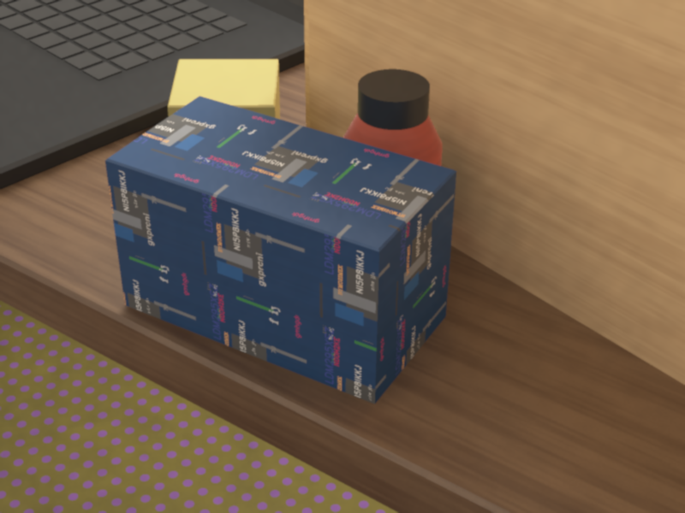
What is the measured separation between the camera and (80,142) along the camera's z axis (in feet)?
1.952

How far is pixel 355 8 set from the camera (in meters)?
0.522

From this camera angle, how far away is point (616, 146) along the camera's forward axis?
43.5cm

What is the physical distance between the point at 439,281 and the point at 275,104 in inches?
5.27

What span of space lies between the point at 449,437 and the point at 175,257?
133 mm

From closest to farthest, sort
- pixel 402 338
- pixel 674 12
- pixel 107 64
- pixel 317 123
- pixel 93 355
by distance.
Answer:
pixel 674 12
pixel 402 338
pixel 317 123
pixel 107 64
pixel 93 355

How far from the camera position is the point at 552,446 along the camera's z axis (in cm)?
42.8

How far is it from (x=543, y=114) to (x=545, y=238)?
57 mm

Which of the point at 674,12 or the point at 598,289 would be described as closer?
the point at 674,12

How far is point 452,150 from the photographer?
0.509 meters

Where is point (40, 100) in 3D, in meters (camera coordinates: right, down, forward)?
(-0.167, -0.087, 0.627)

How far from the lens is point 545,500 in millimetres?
407

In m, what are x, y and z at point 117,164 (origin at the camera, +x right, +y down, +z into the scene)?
(-0.090, -0.037, 0.451)

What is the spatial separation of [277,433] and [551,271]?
137 millimetres

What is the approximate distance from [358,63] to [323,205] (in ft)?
0.435

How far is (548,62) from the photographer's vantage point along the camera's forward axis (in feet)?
1.461

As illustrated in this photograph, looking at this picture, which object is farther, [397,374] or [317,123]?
[317,123]

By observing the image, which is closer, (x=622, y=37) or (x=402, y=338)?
(x=622, y=37)

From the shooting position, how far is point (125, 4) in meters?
0.735

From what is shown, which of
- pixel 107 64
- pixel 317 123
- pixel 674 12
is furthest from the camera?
pixel 107 64

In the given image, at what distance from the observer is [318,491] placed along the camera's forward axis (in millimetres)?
1520

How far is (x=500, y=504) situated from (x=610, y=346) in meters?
0.104

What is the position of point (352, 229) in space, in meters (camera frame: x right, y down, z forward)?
(0.004, -0.010, 0.413)
